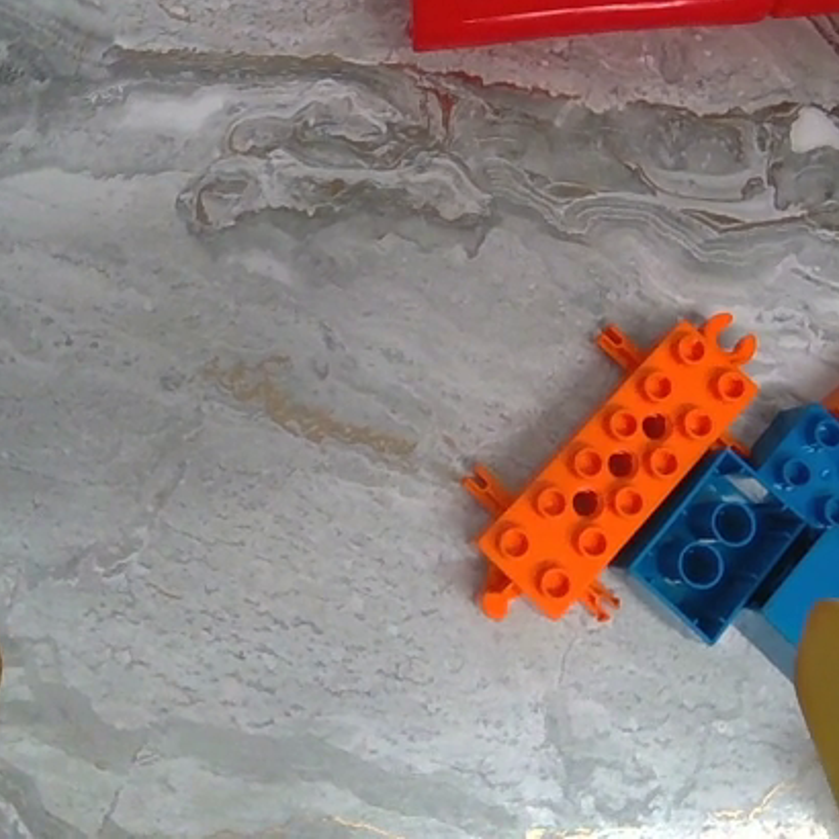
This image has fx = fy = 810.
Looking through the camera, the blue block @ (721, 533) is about 0.237 m away.
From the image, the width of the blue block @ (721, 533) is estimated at 0.046 m.
